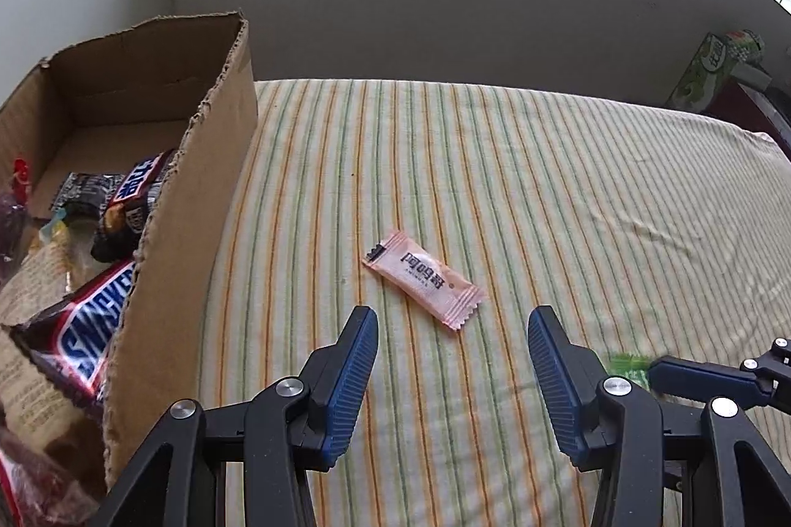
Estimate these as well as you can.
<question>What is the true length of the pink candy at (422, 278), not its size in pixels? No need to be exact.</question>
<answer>5 cm.</answer>
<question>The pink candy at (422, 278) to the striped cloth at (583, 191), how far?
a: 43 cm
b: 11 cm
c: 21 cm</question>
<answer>b</answer>
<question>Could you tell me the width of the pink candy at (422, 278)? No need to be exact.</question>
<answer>2 cm.</answer>
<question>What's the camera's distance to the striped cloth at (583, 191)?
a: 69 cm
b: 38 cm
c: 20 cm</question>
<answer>c</answer>
